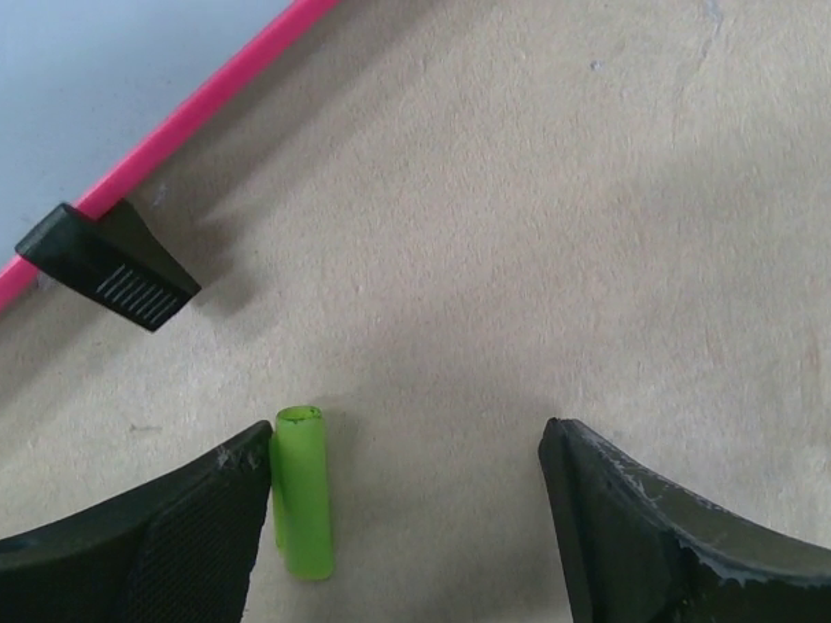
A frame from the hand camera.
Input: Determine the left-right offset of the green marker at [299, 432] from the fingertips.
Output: Left by 2.8 cm.
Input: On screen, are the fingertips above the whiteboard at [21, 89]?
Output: No.
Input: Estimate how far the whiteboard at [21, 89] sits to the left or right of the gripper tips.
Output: Left by 6.8 cm.
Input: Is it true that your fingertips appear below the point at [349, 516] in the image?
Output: No.
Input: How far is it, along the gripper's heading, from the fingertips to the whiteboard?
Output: 1.9 cm.
